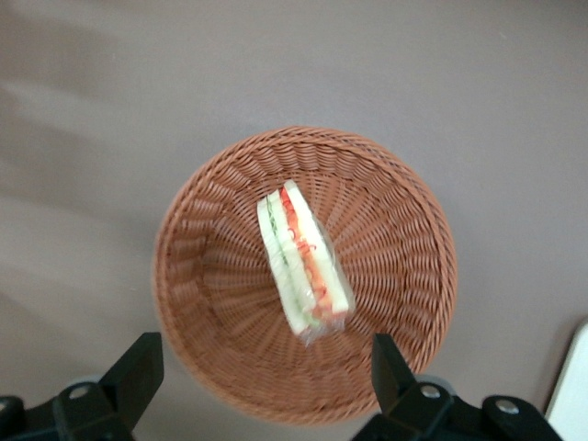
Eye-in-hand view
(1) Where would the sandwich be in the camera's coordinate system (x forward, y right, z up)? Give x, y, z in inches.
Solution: (11.6, 0.2, -1.0)
